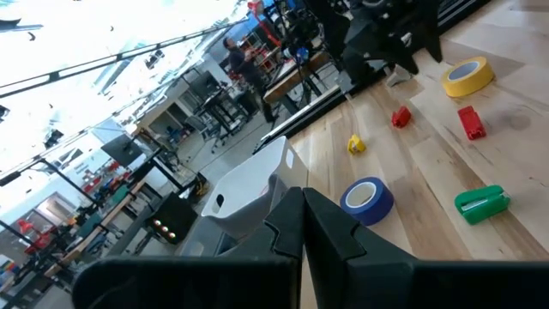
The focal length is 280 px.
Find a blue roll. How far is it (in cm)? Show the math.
Position in the image: (366, 201)
Endpoints: (352, 184), (384, 217)
Apparent size = sqrt((384 - 352)^2 + (217 - 184)^2) = 46 px
Actual size ≈ 6.1 cm
Depth = focal length * actual size / apparent size = 280 * 6.1 / 46 = 37.1 cm
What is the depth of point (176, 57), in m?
4.984
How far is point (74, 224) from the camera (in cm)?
330.1
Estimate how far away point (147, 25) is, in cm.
467.3
